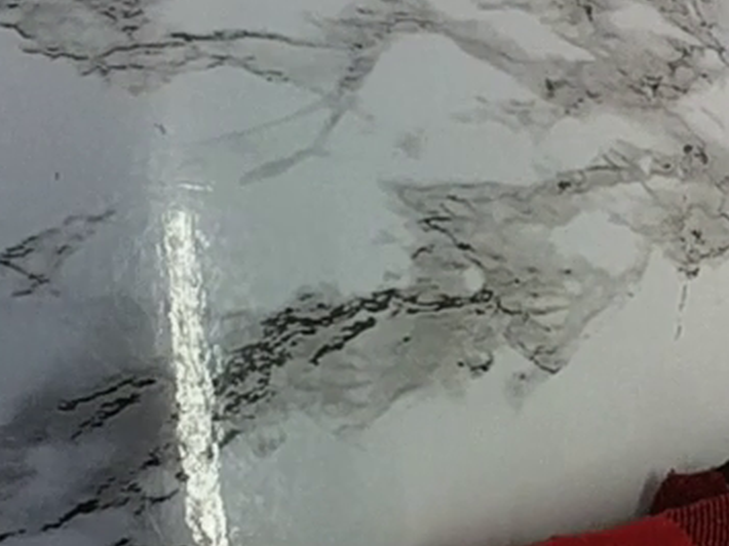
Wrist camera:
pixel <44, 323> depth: 10.2 centimeters.
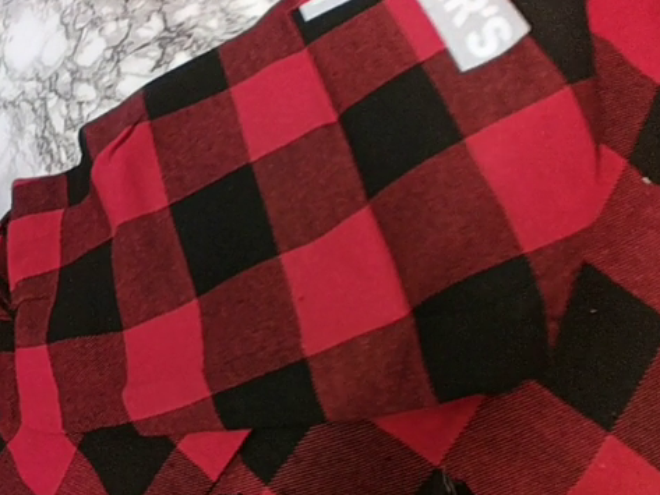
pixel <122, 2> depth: 25.2 centimeters.
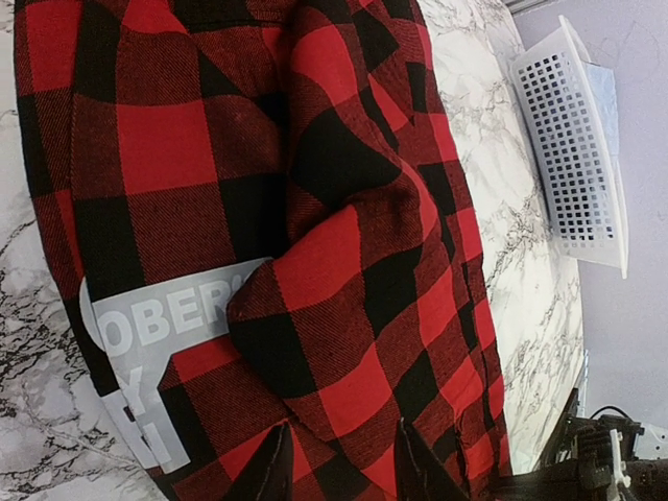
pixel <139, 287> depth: 11.3 centimeters.
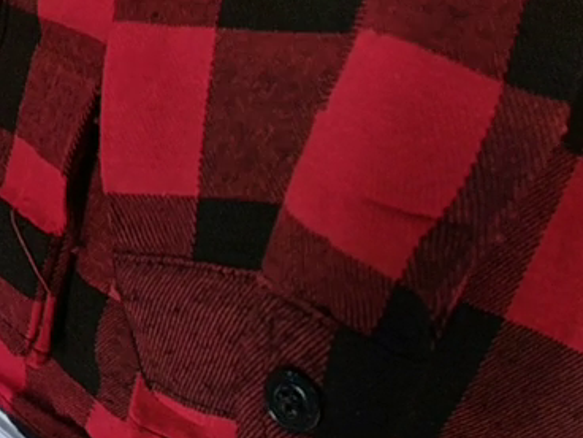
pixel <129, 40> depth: 11.6 centimeters.
